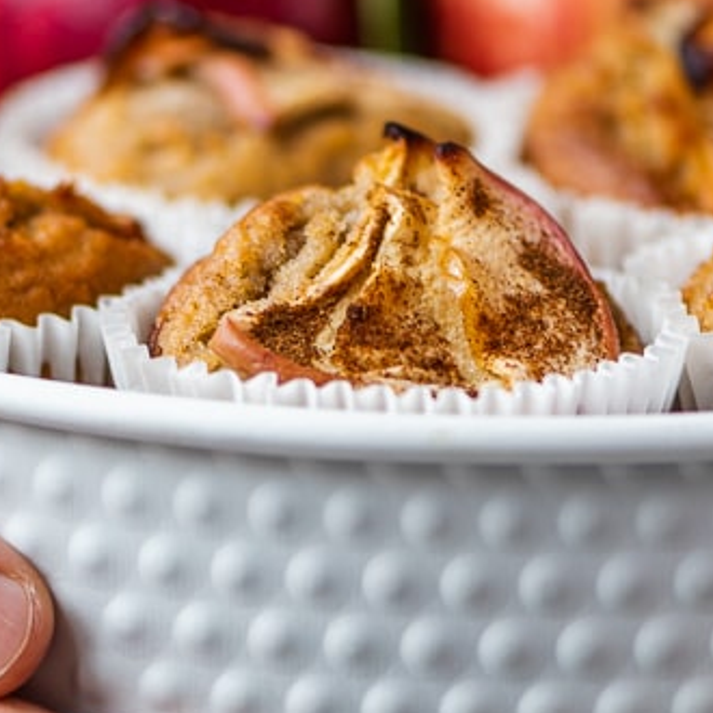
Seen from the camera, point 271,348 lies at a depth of 16.5 inches.
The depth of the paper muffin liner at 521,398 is 16.1 inches.
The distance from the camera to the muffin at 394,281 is 16.9 inches.
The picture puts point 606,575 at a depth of 15.4 inches.
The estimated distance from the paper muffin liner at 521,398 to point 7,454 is 2.5 inches.
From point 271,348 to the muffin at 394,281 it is 0.8 inches.
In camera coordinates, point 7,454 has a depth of 15.8 inches.
